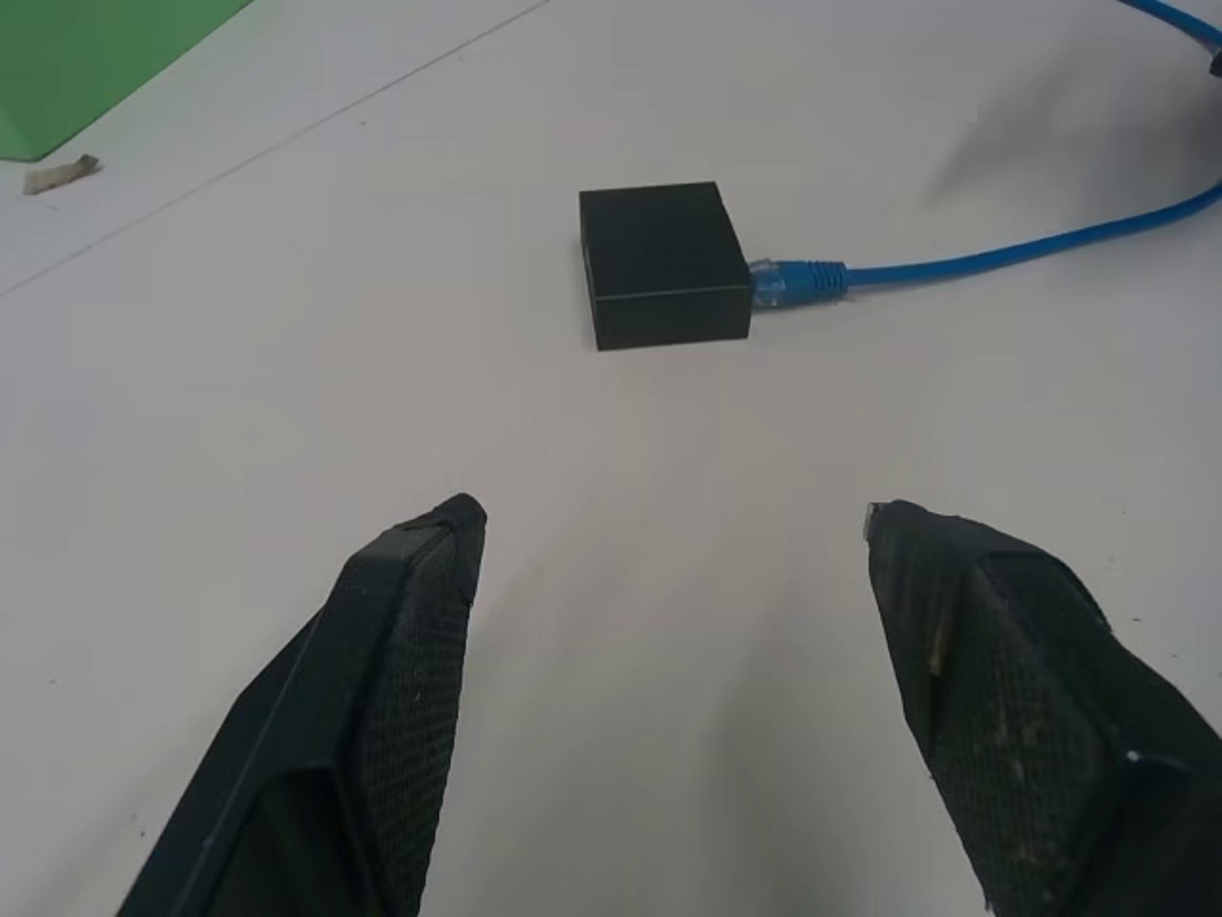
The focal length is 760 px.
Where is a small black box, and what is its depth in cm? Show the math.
Pixel: (669, 277)
Endpoints: (586, 271), (744, 257)
Apparent size = sqrt((744 - 586)^2 + (271 - 257)^2) = 159 px
True size ≈ 4.4 cm
Distance = focal length * true size / apparent size = 760 * 4.4 / 159 = 21.0 cm
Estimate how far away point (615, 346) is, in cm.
21.3
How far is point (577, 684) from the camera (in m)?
0.15
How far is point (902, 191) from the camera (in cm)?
25.7
